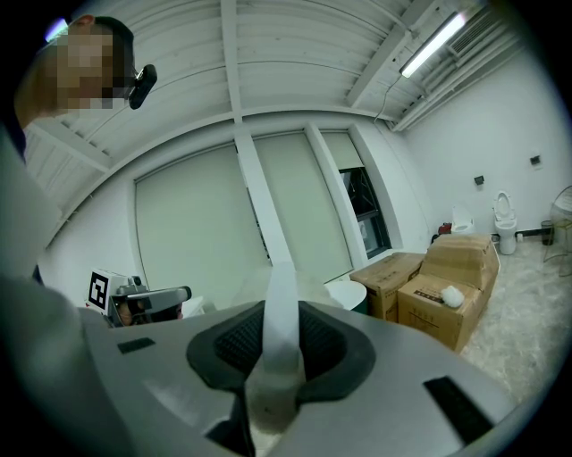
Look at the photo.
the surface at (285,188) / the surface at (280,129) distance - 0.86 metres
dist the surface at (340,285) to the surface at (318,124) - 2.08 metres
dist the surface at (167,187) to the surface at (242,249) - 1.21 metres
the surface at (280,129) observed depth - 1.53 metres
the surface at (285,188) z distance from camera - 1.50 metres
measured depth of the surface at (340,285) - 1.20 metres
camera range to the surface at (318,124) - 1.60 metres
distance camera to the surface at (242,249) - 1.37 metres
